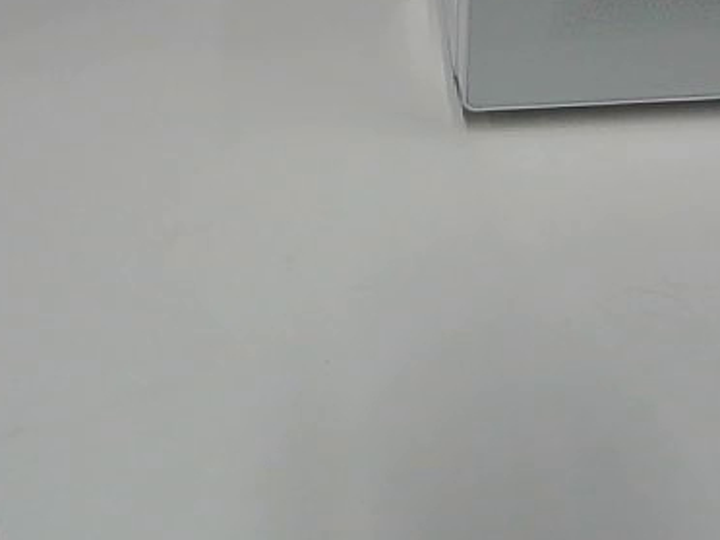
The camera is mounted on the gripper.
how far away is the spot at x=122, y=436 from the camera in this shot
0.418 m
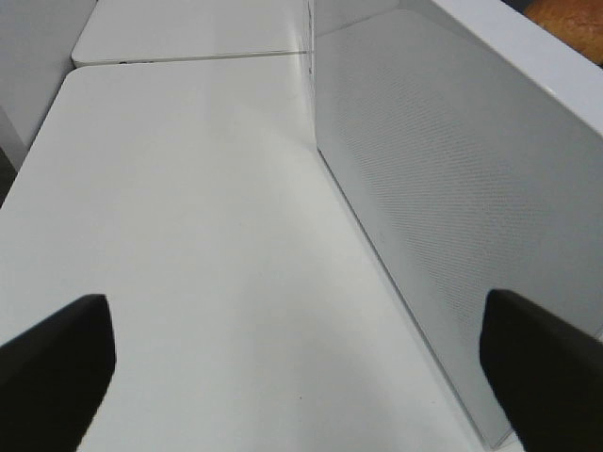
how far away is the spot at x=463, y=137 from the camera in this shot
0.258 m
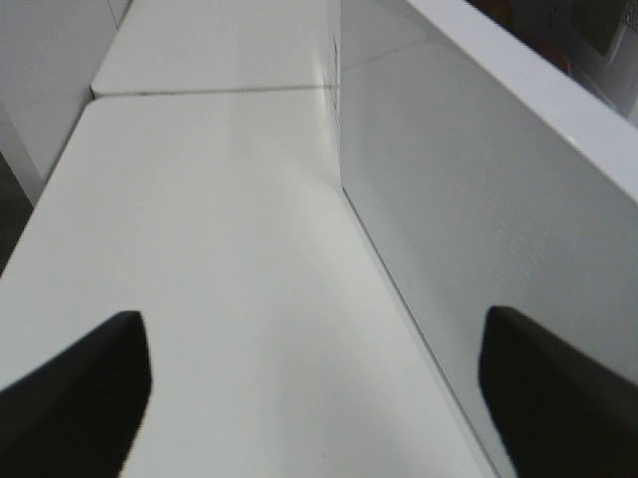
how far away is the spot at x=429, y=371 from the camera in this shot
0.399 m
